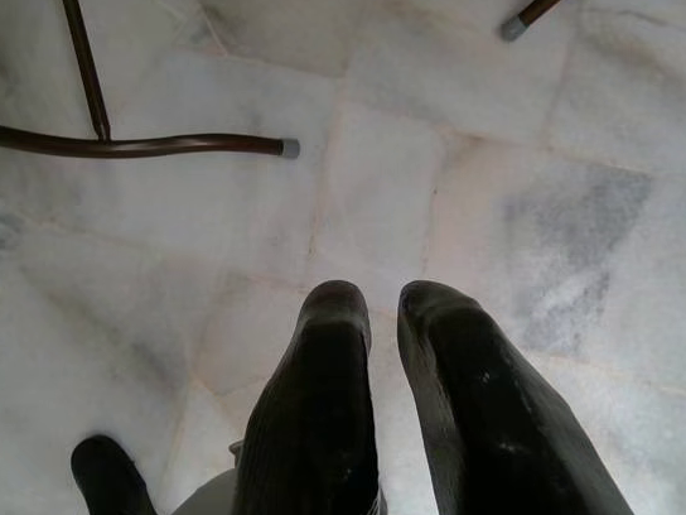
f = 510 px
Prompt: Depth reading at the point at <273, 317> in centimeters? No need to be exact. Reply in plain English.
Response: The point at <273, 317> sits about 67 cm away.

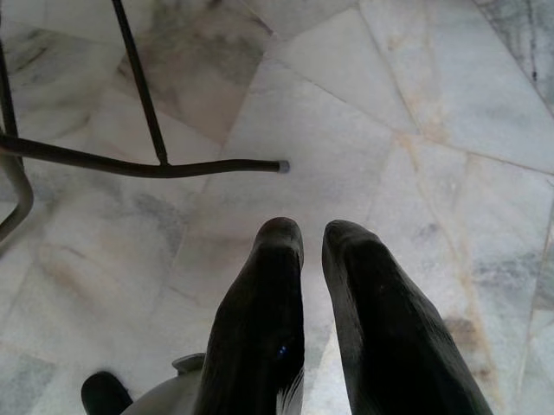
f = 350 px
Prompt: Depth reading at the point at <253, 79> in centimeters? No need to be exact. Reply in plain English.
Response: The point at <253, 79> sits about 81 cm away.

